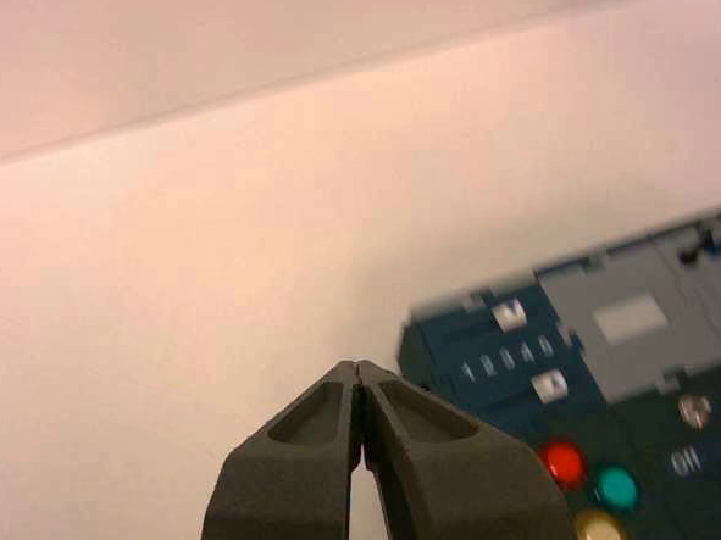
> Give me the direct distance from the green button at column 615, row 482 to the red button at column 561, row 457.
~1.3 inches
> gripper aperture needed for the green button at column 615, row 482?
~1.0 inches
